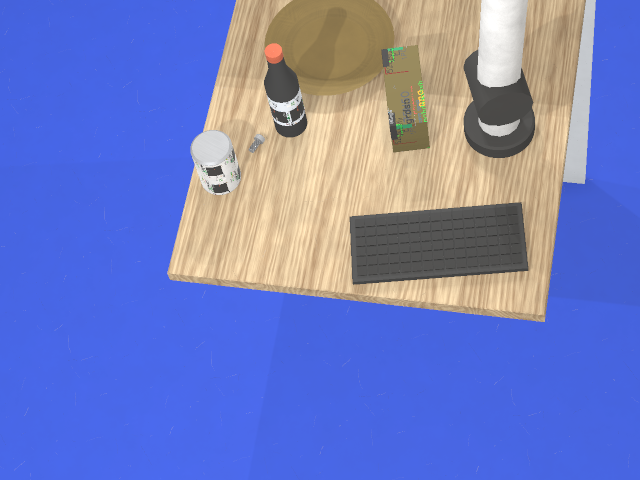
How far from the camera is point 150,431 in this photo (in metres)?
3.674

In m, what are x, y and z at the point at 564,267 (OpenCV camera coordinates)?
(0.579, 0.065, 3.752)

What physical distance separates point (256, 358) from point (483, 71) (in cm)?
129.0

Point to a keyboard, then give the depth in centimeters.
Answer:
[438,243], 273.2 centimeters

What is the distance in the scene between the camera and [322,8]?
9.877 ft

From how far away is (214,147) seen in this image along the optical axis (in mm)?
2769

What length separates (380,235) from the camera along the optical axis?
2.756m

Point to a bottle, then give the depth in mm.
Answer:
[284,94], 2770 mm

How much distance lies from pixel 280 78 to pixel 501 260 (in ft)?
1.620

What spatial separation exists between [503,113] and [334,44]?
16.50 inches

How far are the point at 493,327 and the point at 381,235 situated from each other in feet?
3.318

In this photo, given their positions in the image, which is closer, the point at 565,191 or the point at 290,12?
the point at 290,12

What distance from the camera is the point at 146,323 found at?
3.810 meters

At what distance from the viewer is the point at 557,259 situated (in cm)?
376.4

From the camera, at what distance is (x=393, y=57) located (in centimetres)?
284.1

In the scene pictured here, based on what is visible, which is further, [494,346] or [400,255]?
[494,346]

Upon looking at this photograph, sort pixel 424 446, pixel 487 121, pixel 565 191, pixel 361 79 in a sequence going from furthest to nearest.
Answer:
pixel 565 191 → pixel 424 446 → pixel 361 79 → pixel 487 121

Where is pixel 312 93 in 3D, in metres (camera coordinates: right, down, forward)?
(-0.014, -0.268, 2.903)

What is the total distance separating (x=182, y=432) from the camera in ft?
12.019
